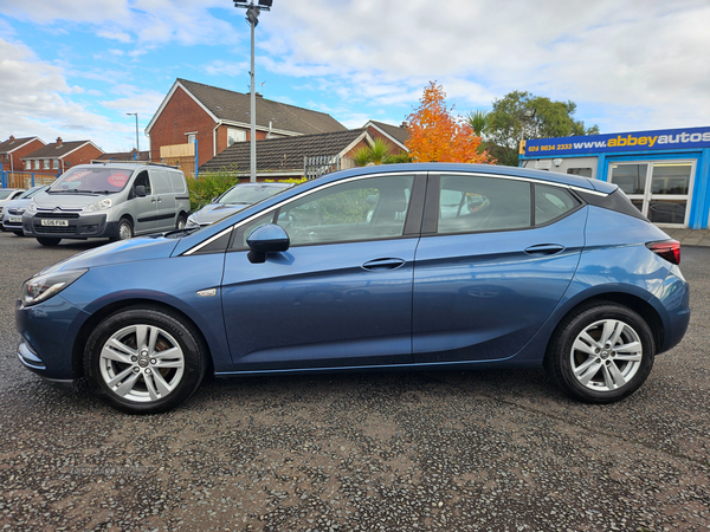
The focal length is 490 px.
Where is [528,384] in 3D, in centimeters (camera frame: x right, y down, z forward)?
(125, 86, 354)

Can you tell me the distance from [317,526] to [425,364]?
4.27 ft

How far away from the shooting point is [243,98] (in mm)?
40312

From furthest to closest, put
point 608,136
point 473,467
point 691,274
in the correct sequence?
1. point 608,136
2. point 691,274
3. point 473,467

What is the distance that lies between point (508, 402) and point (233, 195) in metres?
8.68

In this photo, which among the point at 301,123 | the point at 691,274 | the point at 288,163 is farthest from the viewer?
the point at 301,123

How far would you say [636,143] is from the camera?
56.7 feet

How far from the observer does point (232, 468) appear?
241 cm

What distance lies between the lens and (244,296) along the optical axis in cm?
289

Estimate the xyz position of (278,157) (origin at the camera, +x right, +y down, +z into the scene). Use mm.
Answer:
(-3982, -5649, 25656)

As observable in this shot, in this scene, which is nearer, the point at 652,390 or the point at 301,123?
the point at 652,390

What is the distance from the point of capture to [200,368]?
2955mm

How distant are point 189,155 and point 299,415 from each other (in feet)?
76.5

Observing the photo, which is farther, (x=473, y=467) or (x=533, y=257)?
(x=533, y=257)

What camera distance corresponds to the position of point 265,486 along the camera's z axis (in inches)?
89.5

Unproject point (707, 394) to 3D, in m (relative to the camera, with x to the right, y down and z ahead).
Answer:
(2.41, 0.88, 3.37)

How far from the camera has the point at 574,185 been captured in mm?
3277

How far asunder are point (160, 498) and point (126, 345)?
104 cm

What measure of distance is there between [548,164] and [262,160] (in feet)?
47.6

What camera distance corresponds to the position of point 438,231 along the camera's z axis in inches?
120

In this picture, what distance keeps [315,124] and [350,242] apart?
141 ft

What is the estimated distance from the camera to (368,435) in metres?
2.75

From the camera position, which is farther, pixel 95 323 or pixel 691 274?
pixel 691 274
